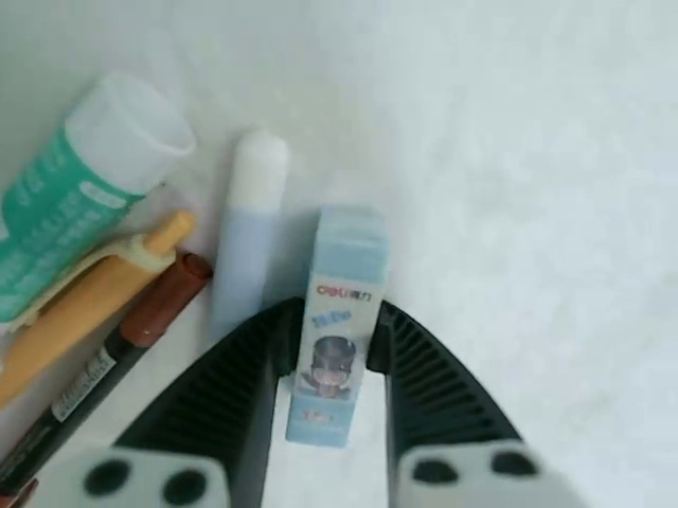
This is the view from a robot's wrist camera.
width of the eraser at (341,270) in scene: 1.7cm
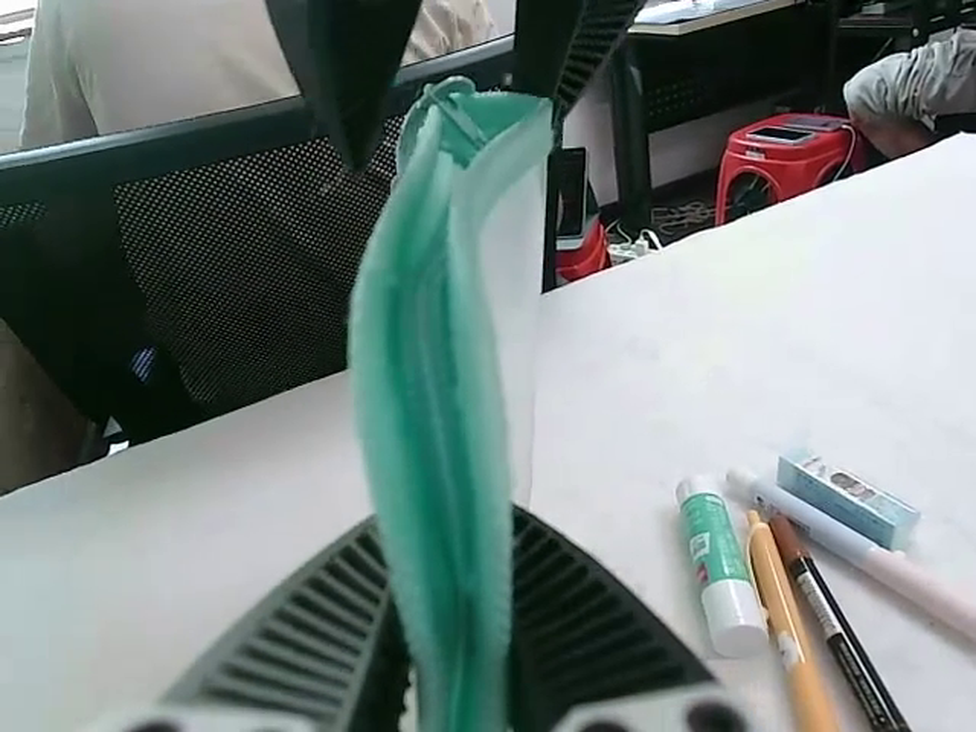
width of the glue stick at (717,548) in scene: 2.0cm
